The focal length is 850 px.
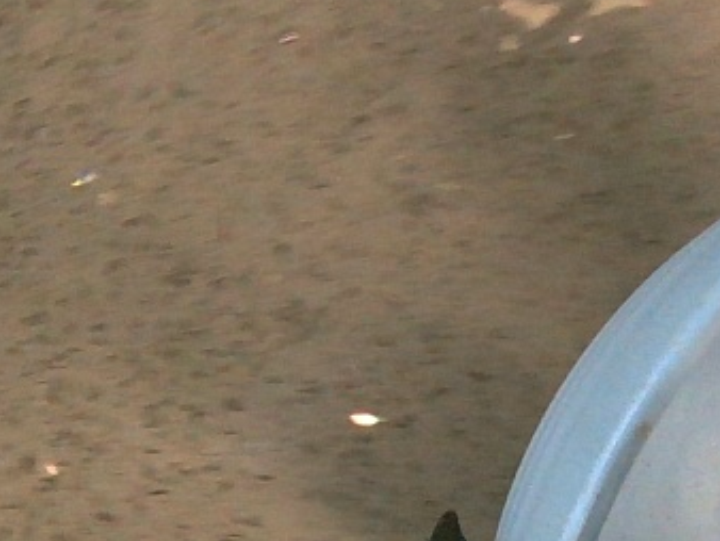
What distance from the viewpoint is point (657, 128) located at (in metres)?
0.22

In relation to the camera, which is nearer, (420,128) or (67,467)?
(67,467)

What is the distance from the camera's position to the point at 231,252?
17.9cm

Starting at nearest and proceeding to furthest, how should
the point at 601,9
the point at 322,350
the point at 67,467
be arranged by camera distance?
the point at 67,467 < the point at 322,350 < the point at 601,9

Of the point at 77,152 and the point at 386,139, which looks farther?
the point at 386,139

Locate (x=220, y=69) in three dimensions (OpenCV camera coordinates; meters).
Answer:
(-0.029, -0.042, 0.187)

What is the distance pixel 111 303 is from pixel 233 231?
0.095 ft

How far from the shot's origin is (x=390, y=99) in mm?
199

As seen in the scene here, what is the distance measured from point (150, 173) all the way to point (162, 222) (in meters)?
0.01

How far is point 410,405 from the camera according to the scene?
185 millimetres

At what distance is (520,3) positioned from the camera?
21.7 cm

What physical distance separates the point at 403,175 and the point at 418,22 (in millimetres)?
38

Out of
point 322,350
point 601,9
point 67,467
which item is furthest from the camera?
point 601,9

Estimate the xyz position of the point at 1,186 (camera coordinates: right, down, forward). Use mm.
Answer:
(-68, -16, 167)

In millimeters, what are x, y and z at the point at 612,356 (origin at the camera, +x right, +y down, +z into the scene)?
(25, 8, 82)

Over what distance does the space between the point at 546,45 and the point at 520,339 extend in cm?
7.5

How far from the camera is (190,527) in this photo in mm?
164

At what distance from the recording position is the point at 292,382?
17.7 centimetres

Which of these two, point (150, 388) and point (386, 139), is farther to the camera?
point (386, 139)

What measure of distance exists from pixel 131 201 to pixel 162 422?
0.04 metres

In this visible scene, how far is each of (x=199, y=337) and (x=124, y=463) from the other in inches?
1.13

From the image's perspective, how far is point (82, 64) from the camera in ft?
0.58

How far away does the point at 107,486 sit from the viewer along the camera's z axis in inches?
6.34
